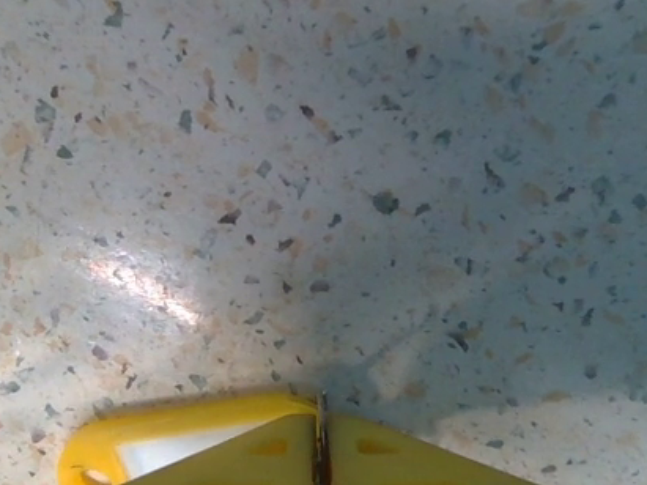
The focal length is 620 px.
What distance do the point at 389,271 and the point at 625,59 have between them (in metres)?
0.043

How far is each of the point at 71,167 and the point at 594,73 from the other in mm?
75

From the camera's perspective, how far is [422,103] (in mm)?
85

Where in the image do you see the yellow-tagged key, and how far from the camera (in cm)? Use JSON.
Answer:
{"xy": [145, 451], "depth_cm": 10.1}

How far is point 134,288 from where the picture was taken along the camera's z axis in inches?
3.76

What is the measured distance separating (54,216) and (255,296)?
0.033 meters

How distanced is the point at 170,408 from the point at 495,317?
0.177ft

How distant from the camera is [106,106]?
0.087 meters

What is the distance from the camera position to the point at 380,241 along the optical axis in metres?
0.091

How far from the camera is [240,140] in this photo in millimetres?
88

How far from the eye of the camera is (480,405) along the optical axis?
9.9 centimetres

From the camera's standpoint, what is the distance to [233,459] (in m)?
0.077

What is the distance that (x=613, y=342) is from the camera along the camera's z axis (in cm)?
9.4

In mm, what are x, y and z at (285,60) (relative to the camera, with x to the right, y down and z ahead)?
(-5, -25, 84)

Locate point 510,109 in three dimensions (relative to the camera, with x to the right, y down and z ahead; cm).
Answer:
(2.6, -1.8, 8.4)
